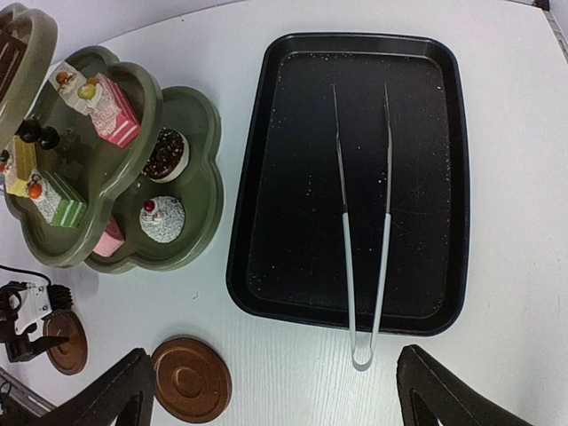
(1) How far away from the viewer does the olive-green stand at 200,169 sit in centimeters? Tell me briefly.
Solution: Looking through the camera, the olive-green stand at 200,169 is about 36 cm away.
(2) How far away does the point at 214,293 sit from the point where this was shot in centimeters? Tell me briefly.
Solution: Looking through the camera, the point at 214,293 is about 33 cm away.
(3) distance from camera to the black rectangular tray at 257,231 in centimeters? Tell me briefly.
Solution: The black rectangular tray at 257,231 appears at a camera distance of 33 cm.
(4) How far into the scene is the point at 321,236, counting from the camera in centimeters? Tell me briefly.
Solution: From where the picture was taken, the point at 321,236 is about 32 cm away.
(5) What's the z-distance of the point at 63,169 from the camera in centimeters? Tell me briefly.
Solution: Seen from the camera, the point at 63,169 lies at a depth of 25 cm.
(6) How far is the point at 314,233 from where the picture was taken in centimeters? Tell me briefly.
Solution: The point at 314,233 appears at a camera distance of 32 cm.
(7) Let me know how far beyond the point at 364,303 the point at 146,232 sits along the viewing direction. Measure in centimeters. Tell me briefly.
Solution: Measured from the camera, the point at 146,232 sits behind the point at 364,303 by 5 cm.
(8) How far is the point at 420,185 from me, looking through this camera in centimeters? Tell me briefly.
Solution: The point at 420,185 has a depth from the camera of 30 cm.
